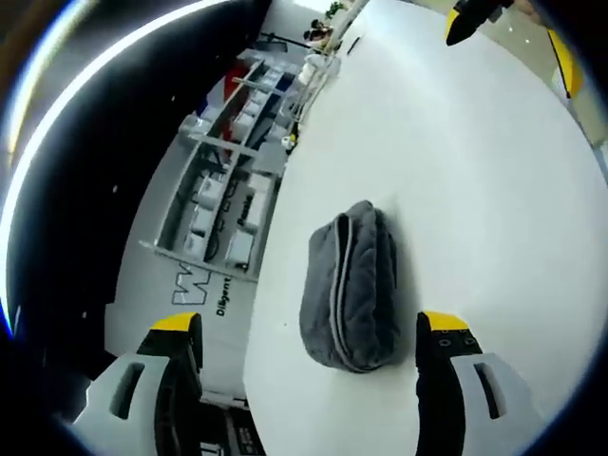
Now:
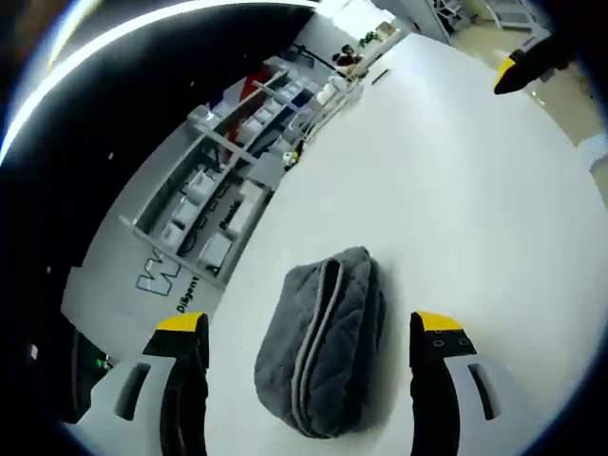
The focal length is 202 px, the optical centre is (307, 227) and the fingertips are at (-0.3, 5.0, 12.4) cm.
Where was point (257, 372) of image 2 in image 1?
[302, 328]
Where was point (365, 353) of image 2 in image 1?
[385, 287]
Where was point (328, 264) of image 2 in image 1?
[339, 219]
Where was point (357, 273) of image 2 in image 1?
[365, 221]
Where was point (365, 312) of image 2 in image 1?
[377, 250]
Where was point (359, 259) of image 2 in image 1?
[364, 210]
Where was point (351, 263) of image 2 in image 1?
[358, 215]
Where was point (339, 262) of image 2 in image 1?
[348, 215]
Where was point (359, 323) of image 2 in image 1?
[374, 260]
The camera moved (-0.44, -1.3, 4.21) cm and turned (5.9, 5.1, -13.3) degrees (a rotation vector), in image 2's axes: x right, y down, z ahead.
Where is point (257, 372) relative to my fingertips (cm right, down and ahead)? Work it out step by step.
Same point in image 1: (302, 328)
Lens distortion: too large to triangulate
Depth: about 15.8 cm
Right of the camera: about -5.0 cm
Down from the camera: about 14.5 cm
From the fingertips = (right, down, depth) - fingertips = (-5.0, 14.5, 15.8) - (-0.3, 5.0, 12.4) = (-4.7, 9.5, 3.4) cm
Is that point where the fingertips would close? no
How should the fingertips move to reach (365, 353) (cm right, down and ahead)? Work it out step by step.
Same point in image 1: (385, 287)
Lens distortion: too large to triangulate
Depth: about 13.4 cm
Right of the camera: about 4.6 cm
Down from the camera: about 10.2 cm
From the fingertips = (right, down, depth) - fingertips = (4.6, 10.2, 13.4) - (-0.3, 5.0, 12.4) = (4.9, 5.2, 1.0) cm
Is that point where the fingertips would close? no
